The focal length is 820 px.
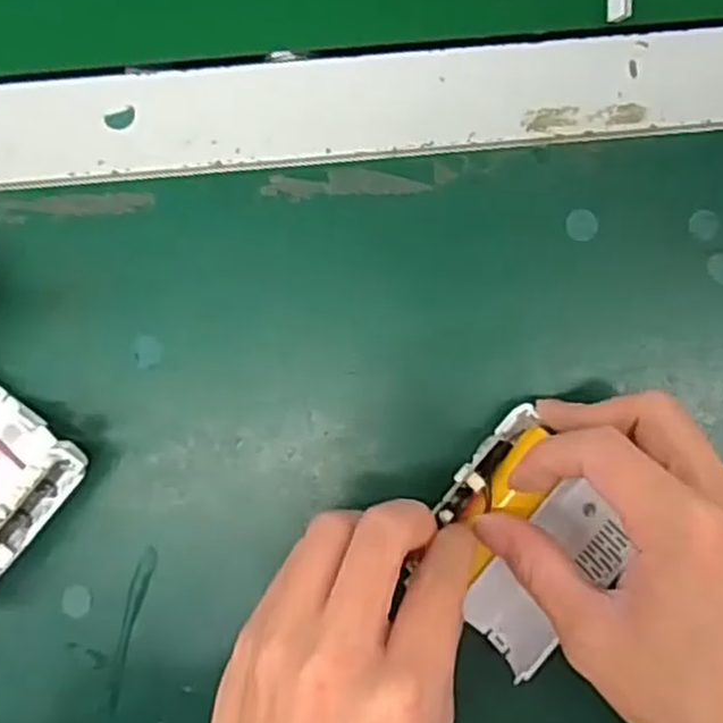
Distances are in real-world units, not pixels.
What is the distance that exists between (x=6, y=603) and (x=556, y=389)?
0.768 ft

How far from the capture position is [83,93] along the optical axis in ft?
1.13

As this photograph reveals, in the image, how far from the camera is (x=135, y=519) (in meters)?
0.34

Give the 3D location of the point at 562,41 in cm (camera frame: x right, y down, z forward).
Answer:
(8.4, -13.3, 32.8)

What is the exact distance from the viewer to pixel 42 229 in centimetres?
34.6

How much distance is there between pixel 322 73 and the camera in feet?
1.11

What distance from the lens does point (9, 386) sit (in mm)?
340

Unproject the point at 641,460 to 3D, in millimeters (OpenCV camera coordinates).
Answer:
(90, 31, 253)

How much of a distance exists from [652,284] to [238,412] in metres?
0.18

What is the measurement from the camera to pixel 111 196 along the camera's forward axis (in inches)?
13.65

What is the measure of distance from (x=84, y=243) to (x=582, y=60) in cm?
21.6

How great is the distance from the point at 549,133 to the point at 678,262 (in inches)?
2.96

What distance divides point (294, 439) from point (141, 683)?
0.371 feet

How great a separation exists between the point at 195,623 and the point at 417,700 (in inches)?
5.41

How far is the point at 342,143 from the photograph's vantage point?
0.34 m

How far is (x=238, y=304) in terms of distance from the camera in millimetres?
342

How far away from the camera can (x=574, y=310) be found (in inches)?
13.17

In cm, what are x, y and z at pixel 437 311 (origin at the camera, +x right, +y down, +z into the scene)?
(3.4, -2.2, 34.4)
